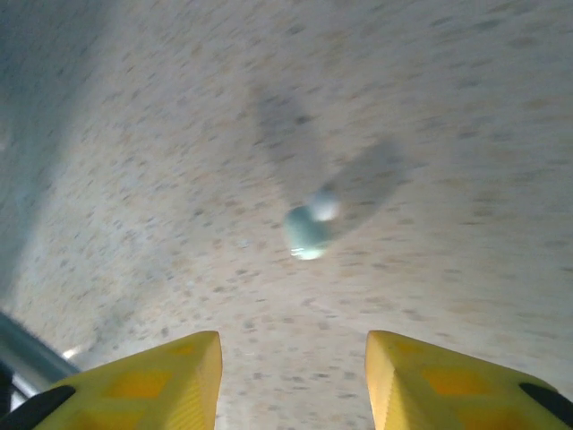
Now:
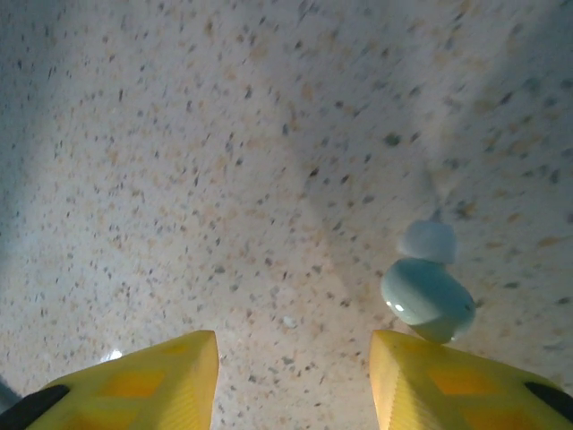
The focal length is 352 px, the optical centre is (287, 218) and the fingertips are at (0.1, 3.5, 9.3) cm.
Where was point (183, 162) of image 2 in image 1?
[176, 140]
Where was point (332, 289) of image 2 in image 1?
[272, 217]
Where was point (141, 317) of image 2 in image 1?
[141, 255]
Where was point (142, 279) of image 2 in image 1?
[143, 226]
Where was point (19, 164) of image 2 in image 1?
[53, 148]
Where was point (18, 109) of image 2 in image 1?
[55, 107]
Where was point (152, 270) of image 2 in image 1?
[151, 219]
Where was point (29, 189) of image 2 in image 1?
[60, 166]
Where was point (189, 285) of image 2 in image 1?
[176, 226]
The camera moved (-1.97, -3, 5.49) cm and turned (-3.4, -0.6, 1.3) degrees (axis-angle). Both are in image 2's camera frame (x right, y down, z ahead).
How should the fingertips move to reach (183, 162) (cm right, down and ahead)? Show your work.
In image 1: (176, 140)
Lens distortion: small
Without the rotation = (176, 140) rotated by (3.4, 0.6, -1.3) degrees = (176, 121)
Parallax in y = 121 - 162 = -41 px
Pixels from centre = 121 - 218 = -97 px
Depth = (focal length · move down - pixels from centre · move ahead) / parallax = (352 · (-3) - (-97) · 5.49) / (-41) = (-1056 - (-532.53)) / (-41) = -523.47 / (-41) = 12.8 cm
Right of the camera = (x - centre x) · depth / focal length = (183 - 287) · 12.8 / 352 = -3.8 cm
Down from the camera = (y - centre y) · depth / focal length = (162 - 218) · 12.8 / 352 = -2.0 cm
From the fingertips = (right, down, depth) - fingertips = (-3.8, -2.0, 12.8) - (0.1, 3.5, 9.3) = (-3.9, -5.5, 3.5) cm
Between the fingers? no
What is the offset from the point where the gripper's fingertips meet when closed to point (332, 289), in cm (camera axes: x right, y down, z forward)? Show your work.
In image 1: (272, 217)
Lens distortion: small
Without the rotation = (272, 217) rotated by (3.4, 0.6, -1.3) degrees = (275, 196)
Parallax in y = 196 - 289 = -93 px
Pixels from centre = 196 - 218 = -22 px
Depth = (focal length · move down - pixels from centre · move ahead) / parallax = (352 · (-3) - (-22) · 5.49) / (-93) = (-1056 - (-120.78)) / (-93) = -935.22 / (-93) = 10.1 cm
Right of the camera = (x - centre x) · depth / focal length = (332 - 287) · 10.1 / 352 = 1.3 cm
Down from the camera = (y - centre y) · depth / focal length = (289 - 218) · 10.1 / 352 = 2.0 cm
From the fingertips = (right, down, depth) - fingertips = (1.3, 2.0, 10.1) - (0.1, 3.5, 9.3) = (1.2, -1.5, 0.8) cm
Between the fingers? maybe
